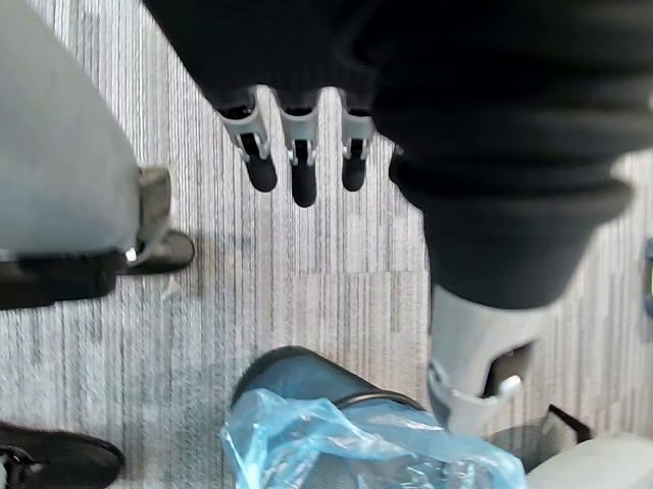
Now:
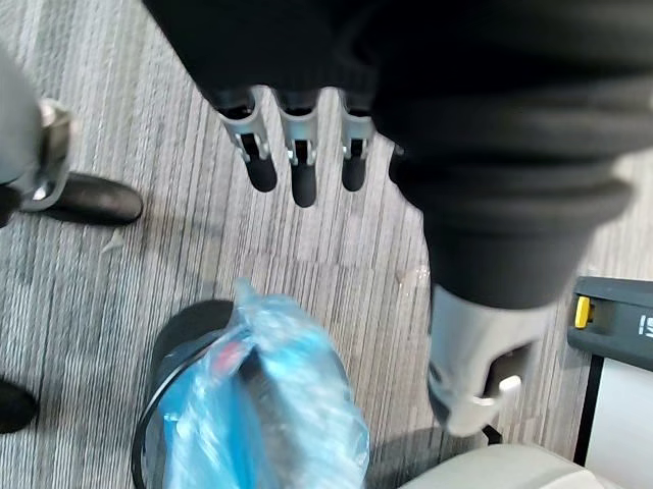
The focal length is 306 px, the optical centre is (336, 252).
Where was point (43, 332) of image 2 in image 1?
[118, 386]
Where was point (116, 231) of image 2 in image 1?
[172, 276]
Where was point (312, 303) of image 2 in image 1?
[369, 315]
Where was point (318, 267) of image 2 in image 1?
[370, 277]
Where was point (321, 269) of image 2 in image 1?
[373, 278]
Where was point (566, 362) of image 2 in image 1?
[647, 335]
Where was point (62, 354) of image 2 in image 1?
[139, 404]
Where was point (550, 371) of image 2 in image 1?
[630, 348]
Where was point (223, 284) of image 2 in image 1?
[280, 310]
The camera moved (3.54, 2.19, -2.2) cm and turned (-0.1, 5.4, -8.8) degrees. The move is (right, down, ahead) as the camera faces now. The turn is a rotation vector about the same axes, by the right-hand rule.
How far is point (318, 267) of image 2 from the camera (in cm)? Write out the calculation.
Match in image 1: (370, 277)
Lens distortion: small
Without the rotation = (370, 277) rotated by (0.1, -5.4, 8.8) degrees = (337, 279)
Parallax in x = 337 - 318 = 19 px
Pixels from centre = 337 - 336 = 1 px
Depth = (focal length * move right - pixels from centre * move ahead) / parallax = (306 * 3.54 - 1 * (-2.2)) / 19 = (1083.24 - (-2.2)) / 19 = 1085.44 / 19 = 57.1 cm
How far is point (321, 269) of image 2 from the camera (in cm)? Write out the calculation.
Match in image 1: (373, 278)
Lens distortion: small
Without the rotation = (373, 278) rotated by (0.1, -5.4, 8.8) degrees = (340, 280)
Parallax in x = 340 - 321 = 19 px
Pixels from centre = 340 - 336 = 4 px
Depth = (focal length * move right - pixels from centre * move ahead) / parallax = (306 * 3.54 - 4 * (-2.2)) / 19 = (1083.24 - (-8.8)) / 19 = 1092.04 / 19 = 57.5 cm
